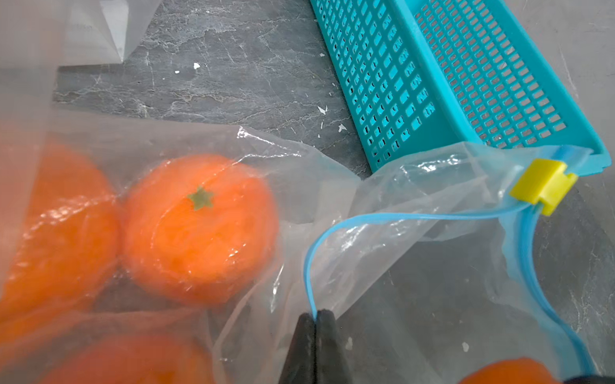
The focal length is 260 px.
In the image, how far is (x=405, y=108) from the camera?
18.1 cm

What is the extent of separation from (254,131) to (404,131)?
0.112m

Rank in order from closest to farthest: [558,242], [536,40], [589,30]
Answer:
[558,242], [589,30], [536,40]

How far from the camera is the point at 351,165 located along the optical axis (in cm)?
23.5

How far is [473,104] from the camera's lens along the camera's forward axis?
13.59 inches

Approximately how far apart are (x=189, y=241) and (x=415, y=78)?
160mm

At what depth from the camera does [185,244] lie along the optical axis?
5.06 inches

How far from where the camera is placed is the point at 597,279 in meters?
0.360

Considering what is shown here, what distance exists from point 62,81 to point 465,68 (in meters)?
0.423

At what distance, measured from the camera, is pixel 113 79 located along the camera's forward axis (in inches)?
6.86

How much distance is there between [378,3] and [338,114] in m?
0.093

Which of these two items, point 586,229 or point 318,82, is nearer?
point 318,82

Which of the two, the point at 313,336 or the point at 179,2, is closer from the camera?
the point at 313,336

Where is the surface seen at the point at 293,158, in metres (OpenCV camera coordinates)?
(-0.010, -0.026, 0.210)

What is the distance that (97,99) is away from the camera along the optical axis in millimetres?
165

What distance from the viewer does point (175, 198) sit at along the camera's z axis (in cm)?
13.7

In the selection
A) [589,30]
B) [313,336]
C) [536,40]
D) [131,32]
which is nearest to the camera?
[313,336]

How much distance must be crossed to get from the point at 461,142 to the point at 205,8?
23.8 cm

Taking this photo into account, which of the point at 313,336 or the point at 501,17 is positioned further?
the point at 501,17

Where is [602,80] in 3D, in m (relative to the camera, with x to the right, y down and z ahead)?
(0.545, -0.192, 0.460)

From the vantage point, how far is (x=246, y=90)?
8.62 inches

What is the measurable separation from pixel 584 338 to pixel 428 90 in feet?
1.125

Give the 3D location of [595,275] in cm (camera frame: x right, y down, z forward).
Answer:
(40.8, 11.0, 36.4)
